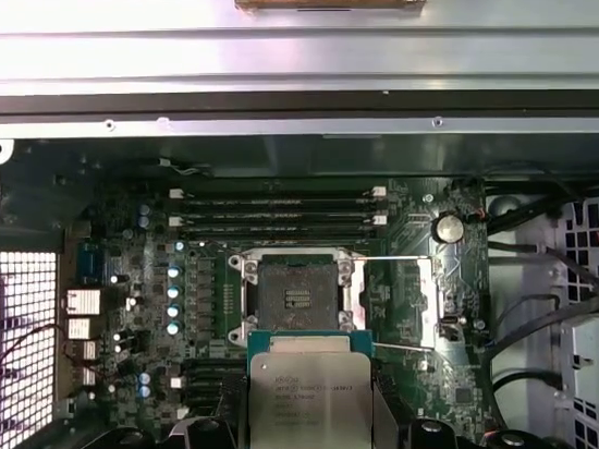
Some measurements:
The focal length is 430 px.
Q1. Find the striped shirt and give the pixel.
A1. There isn't a striped shirt in this view.

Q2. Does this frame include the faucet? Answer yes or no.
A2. No

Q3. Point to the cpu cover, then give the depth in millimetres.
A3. (403, 296), 325 millimetres

